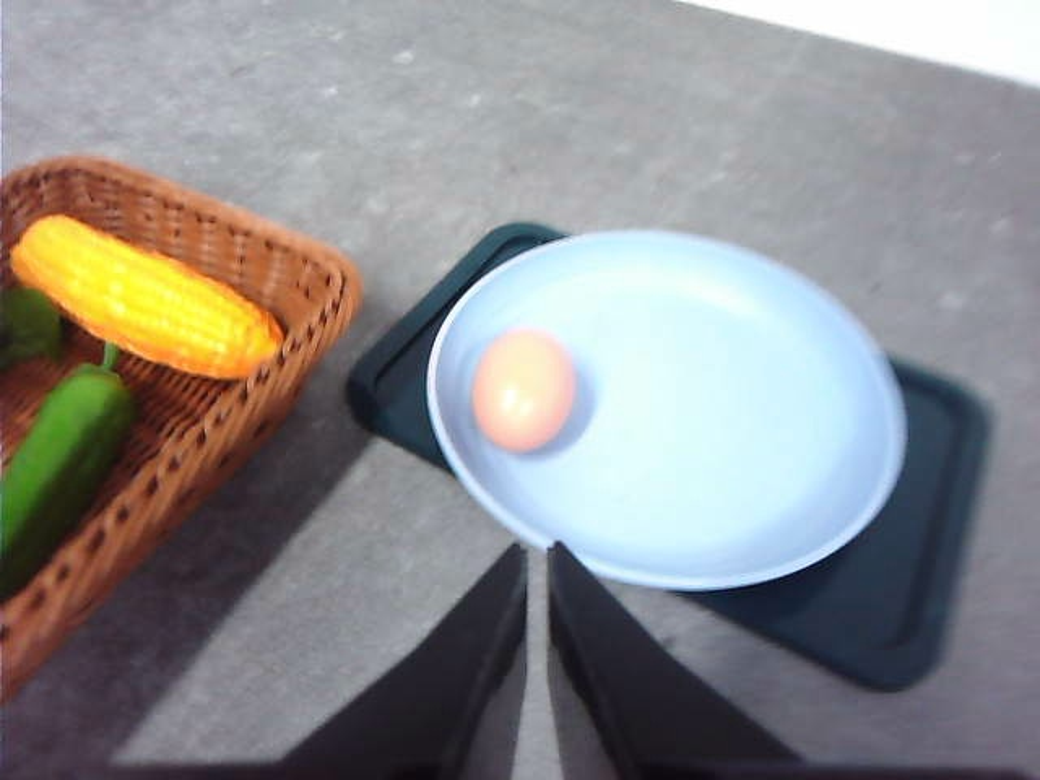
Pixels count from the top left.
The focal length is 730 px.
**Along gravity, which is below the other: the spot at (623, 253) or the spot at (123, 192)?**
It's the spot at (623, 253).

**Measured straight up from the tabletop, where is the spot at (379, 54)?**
Its height is 0.0 cm.

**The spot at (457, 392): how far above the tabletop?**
Its height is 2.3 cm.

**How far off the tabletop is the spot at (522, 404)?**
Its height is 4.0 cm.

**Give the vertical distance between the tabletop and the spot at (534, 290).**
Its height is 2.0 cm.

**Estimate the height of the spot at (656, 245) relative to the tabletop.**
Its height is 2.7 cm.

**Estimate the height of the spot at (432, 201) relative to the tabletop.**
It's 0.0 cm up.

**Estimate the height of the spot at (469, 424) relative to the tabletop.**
It's 1.8 cm up.

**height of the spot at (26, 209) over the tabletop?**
It's 5.2 cm up.

